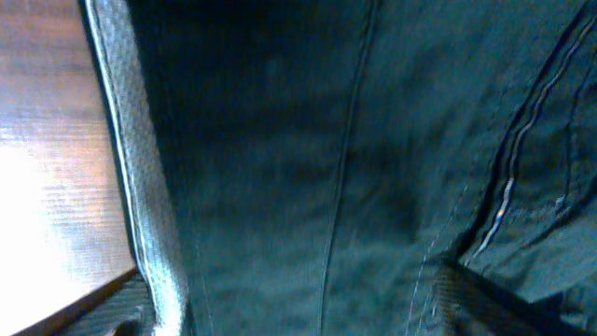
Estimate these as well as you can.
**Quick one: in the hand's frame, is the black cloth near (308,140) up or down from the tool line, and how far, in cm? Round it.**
up: 4

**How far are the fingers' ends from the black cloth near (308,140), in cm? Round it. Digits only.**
4

